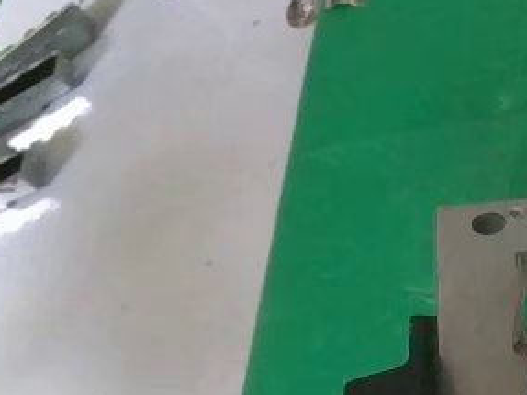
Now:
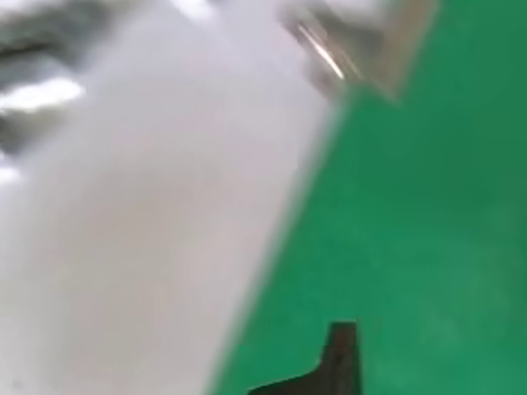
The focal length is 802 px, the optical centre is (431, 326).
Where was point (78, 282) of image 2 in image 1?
[129, 290]
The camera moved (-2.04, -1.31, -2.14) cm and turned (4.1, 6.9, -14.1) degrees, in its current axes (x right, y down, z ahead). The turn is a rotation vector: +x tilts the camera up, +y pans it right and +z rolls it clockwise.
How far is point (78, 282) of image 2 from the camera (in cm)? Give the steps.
Same point in image 1: (129, 290)
Lens distortion: small
With the camera's turn undone = (129, 290) rotated by (-4.1, -6.9, 14.1) degrees = (27, 258)
Disparity in x = 27 - 78 = -51 px
Pixels from centre = 27 - 431 = -404 px
Depth = (focal length · move right - pixels from centre · move ahead) / disparity = (802 · (-2.04) - (-404) · (-2.14)) / (-51) = (-1636.08 - 864.56) / (-51) = -2500.64 / (-51) = 49.0 cm
